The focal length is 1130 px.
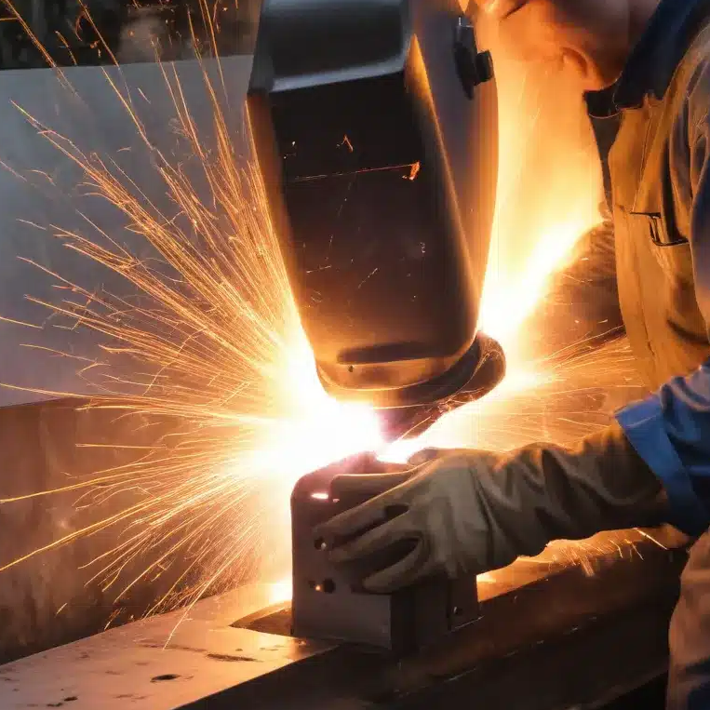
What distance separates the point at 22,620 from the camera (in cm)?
185

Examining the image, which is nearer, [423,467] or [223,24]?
[423,467]

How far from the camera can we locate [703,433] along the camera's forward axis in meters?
1.24

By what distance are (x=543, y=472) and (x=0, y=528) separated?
92 cm

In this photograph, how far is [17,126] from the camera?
201 cm

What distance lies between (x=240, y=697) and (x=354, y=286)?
1.52 feet

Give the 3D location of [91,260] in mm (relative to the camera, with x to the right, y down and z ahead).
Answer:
(-482, -174, 2061)

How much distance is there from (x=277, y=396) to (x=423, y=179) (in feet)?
3.59

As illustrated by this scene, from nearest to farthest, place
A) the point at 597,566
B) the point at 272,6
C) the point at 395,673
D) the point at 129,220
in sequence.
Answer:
the point at 272,6 < the point at 395,673 < the point at 597,566 < the point at 129,220

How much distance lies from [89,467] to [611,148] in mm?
1023

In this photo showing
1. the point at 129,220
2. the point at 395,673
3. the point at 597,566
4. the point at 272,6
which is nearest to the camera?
the point at 272,6

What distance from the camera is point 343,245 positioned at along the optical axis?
122cm

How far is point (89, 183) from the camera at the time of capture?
2082mm

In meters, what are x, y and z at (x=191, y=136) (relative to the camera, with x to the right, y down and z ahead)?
(-0.33, -0.44, 2.26)

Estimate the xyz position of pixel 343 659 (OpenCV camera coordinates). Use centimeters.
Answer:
(-1, 37, 136)

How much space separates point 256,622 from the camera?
1.48m

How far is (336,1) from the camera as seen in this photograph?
1.16 meters

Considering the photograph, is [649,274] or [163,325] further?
[163,325]

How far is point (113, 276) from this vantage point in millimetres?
2090

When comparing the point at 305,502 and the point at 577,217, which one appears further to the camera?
the point at 577,217

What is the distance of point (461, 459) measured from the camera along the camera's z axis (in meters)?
1.35

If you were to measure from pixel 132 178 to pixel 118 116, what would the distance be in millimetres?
121

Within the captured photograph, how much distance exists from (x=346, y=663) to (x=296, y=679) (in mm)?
88
